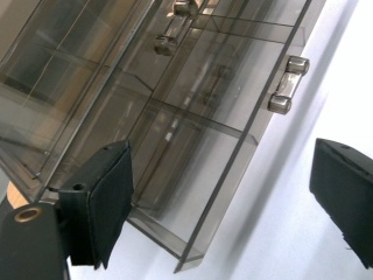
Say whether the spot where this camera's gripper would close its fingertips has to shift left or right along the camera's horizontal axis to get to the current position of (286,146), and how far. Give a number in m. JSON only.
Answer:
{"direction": "right", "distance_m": 0.058}

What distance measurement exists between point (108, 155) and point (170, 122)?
0.094 metres

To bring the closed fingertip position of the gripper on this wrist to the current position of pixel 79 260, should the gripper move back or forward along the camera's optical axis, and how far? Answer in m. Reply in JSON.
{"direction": "back", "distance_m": 0.044}

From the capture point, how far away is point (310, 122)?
17.6cm

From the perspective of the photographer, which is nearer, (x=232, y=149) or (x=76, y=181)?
(x=76, y=181)

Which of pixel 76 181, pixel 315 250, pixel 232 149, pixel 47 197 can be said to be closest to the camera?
pixel 76 181

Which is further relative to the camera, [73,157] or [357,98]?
[357,98]

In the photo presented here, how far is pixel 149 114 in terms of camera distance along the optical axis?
0.533 ft

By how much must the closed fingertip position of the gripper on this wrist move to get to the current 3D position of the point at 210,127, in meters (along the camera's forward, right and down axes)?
(0.098, 0.007, -0.018)

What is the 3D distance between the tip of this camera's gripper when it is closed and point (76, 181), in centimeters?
6.1

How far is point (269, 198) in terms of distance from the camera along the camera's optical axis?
17.2cm

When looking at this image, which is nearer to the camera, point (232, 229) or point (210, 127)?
point (232, 229)

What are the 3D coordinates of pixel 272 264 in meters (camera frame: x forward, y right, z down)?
(0.159, 0.055, 0.079)

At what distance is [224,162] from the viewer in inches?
7.69

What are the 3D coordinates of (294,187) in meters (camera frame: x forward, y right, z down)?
(0.167, 0.072, 0.032)

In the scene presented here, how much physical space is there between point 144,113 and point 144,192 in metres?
0.058

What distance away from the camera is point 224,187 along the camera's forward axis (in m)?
0.187

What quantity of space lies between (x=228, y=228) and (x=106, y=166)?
0.125 meters

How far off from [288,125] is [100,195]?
150 mm

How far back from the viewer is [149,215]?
0.195 metres

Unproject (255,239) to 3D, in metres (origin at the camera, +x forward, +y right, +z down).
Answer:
(0.168, 0.047, 0.067)

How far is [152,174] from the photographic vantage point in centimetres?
18.2

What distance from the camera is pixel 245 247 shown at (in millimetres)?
169

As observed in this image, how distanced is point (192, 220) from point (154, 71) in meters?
0.112

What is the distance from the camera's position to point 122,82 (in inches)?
5.45

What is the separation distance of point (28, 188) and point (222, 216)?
12.3cm

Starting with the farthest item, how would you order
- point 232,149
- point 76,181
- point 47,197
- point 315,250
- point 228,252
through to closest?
point 232,149
point 228,252
point 315,250
point 47,197
point 76,181
